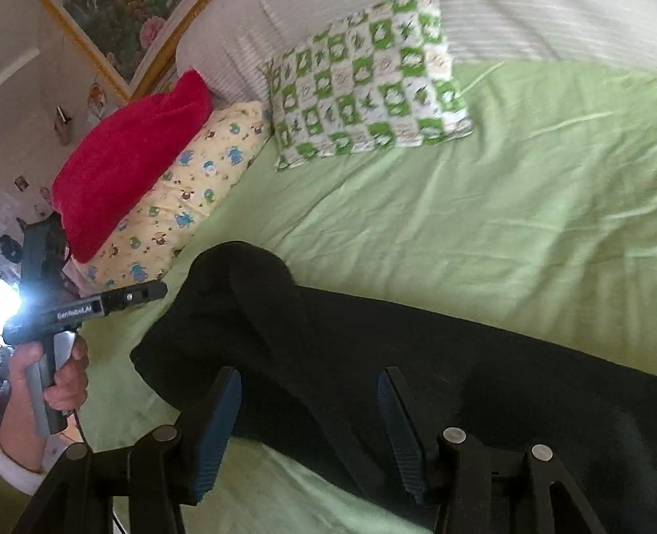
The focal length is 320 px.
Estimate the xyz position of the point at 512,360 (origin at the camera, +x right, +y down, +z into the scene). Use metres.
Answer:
(0.107, 0.051, 0.153)

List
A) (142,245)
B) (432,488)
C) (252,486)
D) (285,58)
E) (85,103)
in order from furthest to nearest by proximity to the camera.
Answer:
(85,103)
(142,245)
(285,58)
(252,486)
(432,488)

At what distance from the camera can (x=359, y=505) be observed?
0.525 feet

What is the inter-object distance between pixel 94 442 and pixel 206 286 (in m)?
0.31

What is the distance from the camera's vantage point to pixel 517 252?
230 millimetres

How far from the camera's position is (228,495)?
19.7 centimetres

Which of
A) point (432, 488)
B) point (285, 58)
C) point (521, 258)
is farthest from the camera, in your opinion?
point (285, 58)

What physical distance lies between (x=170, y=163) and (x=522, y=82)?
2.058 feet

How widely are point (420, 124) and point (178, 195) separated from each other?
0.45 metres

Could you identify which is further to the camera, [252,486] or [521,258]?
[521,258]

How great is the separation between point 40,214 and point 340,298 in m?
3.12

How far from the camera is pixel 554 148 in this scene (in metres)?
0.26

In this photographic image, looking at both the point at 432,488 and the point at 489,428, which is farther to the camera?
the point at 489,428

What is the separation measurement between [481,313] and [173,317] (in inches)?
13.69

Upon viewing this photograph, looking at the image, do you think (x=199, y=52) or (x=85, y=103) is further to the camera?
(x=85, y=103)

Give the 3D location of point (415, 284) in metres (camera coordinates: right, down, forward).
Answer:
(0.073, 0.014, 0.257)

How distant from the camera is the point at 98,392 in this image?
0.40 meters

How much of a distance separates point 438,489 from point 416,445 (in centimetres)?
1.5

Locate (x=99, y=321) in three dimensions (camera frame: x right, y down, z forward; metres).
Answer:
(-0.473, 0.104, 0.521)

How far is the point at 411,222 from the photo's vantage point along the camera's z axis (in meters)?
0.31

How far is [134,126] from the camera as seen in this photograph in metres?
0.52

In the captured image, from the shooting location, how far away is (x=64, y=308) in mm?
196

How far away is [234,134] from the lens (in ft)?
1.91
